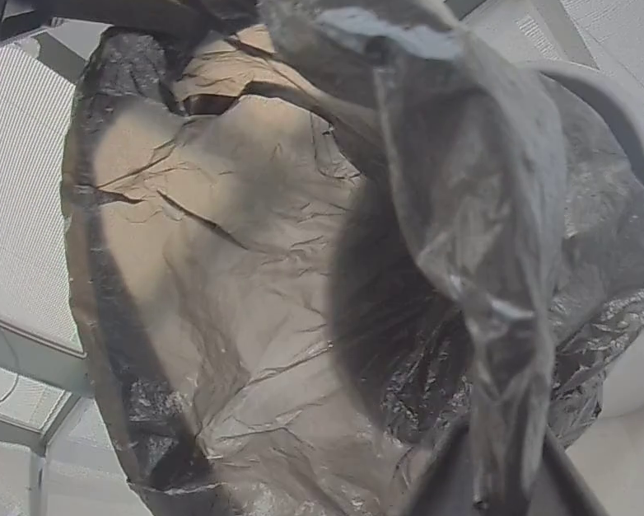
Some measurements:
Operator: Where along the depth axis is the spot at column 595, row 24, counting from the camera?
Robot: 46.2 centimetres
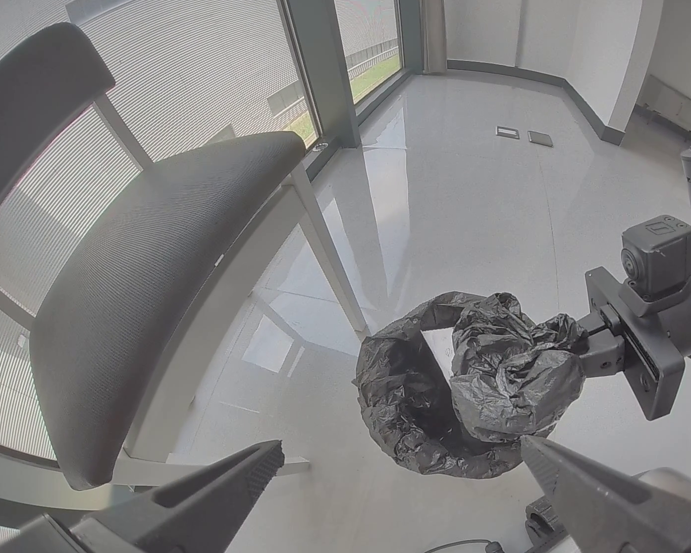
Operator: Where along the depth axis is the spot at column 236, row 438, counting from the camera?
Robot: 50.8 centimetres
